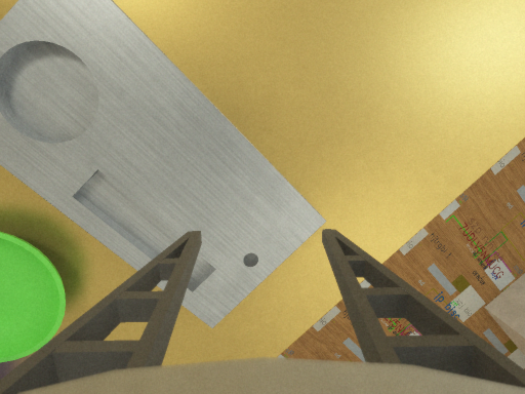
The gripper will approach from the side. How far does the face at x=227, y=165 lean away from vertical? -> 90°.
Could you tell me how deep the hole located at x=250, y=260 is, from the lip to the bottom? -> 0.9 cm.
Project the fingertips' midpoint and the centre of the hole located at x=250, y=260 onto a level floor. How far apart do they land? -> 4.6 cm.
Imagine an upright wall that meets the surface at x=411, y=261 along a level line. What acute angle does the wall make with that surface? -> 90°.
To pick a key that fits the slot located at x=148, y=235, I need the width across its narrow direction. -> 2.1 cm.
